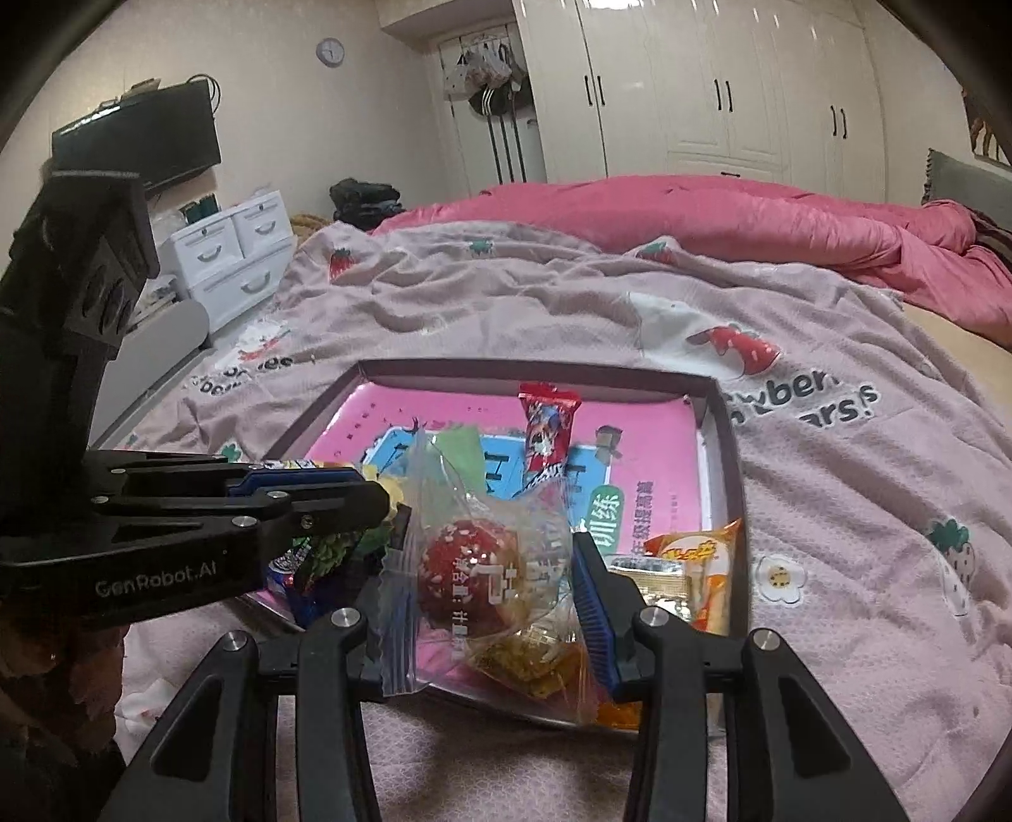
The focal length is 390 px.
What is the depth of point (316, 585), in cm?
16.4
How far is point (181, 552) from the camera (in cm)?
6.1
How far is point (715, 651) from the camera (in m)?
0.066
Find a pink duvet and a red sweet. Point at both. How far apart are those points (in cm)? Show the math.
Pink duvet: pixel (743, 224), depth ≈ 48.0 cm
Red sweet: pixel (468, 572), depth ≈ 9.8 cm
Gap in the image plane ≈ 57.5 cm
Depth gap = 48.0 - 9.8 = 38.2 cm
Straight-line distance = √(gap in the image plane² + depth gap²) = √(57.5² + 38.2²) = 69.0 cm
